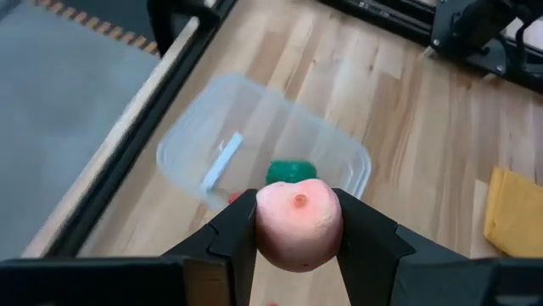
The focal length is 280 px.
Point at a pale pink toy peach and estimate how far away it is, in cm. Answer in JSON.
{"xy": [299, 208], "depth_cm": 8.7}
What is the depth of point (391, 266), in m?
0.061
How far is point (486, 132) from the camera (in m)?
0.401
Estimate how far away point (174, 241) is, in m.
0.284
